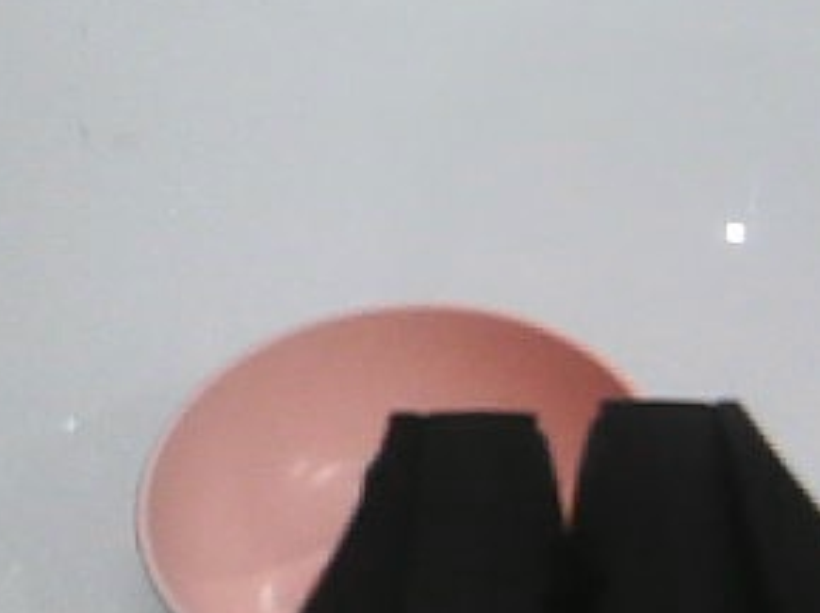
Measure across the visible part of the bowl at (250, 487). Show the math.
True span ≈ 13.2 cm
Edge pixels: (148, 568), (566, 342)
Apparent span = √((566 - 148)² + (568 - 342)²) = 475 px
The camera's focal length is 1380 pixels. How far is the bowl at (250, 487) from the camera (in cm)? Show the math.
Distance = focal length · true span / apparent span = 1380 · 13.2 / 475 = 38.3 cm
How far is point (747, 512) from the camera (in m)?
0.10
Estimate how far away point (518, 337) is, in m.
0.42
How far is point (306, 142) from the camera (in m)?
0.59
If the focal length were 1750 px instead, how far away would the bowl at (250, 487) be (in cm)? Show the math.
Distance = focal length · true span / apparent span = 1750 · 13.2 / 475 = 48.6 cm
